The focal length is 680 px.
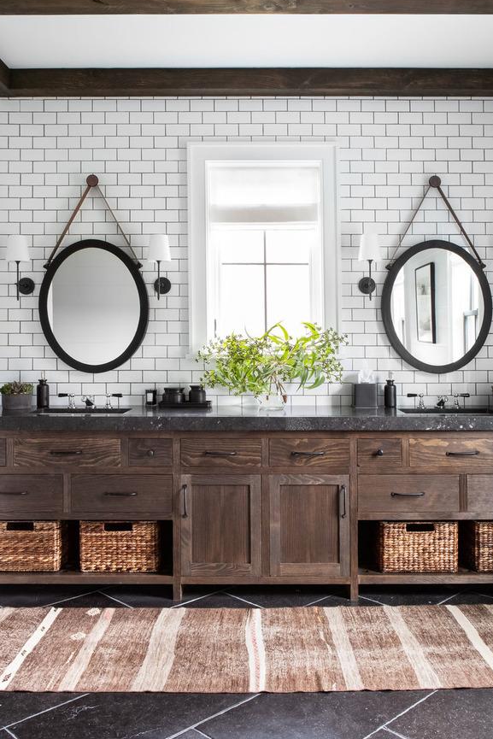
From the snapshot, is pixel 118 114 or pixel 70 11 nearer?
pixel 70 11

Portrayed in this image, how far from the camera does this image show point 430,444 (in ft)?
12.1

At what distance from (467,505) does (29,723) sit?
2.35m

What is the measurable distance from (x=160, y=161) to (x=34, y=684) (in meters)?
3.03

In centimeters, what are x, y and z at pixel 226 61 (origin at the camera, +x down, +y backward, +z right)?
(-188, -404, -12)

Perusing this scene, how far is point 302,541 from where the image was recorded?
3732 millimetres

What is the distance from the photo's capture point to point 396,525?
149 inches

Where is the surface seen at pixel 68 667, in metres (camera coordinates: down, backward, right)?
(1.27, -3.04, -0.76)

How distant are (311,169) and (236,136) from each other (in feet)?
1.76

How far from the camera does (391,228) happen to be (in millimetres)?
4353

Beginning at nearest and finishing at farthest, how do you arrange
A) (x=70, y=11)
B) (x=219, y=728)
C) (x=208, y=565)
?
(x=219, y=728) < (x=70, y=11) < (x=208, y=565)

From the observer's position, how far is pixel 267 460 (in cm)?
372

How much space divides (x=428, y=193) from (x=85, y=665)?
332 centimetres

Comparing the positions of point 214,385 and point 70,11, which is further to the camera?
point 214,385

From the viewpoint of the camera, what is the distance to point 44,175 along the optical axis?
4394 mm

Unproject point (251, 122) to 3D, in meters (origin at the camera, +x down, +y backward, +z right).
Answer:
(-1.61, -4.33, 0.03)

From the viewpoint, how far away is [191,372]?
14.4 ft

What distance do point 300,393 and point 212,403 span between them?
0.56 m

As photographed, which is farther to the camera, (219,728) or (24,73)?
(24,73)

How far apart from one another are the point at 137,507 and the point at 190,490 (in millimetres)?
309

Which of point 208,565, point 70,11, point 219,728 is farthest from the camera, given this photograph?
point 208,565

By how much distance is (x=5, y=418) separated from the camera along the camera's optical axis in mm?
3775

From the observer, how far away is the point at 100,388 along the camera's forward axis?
174 inches
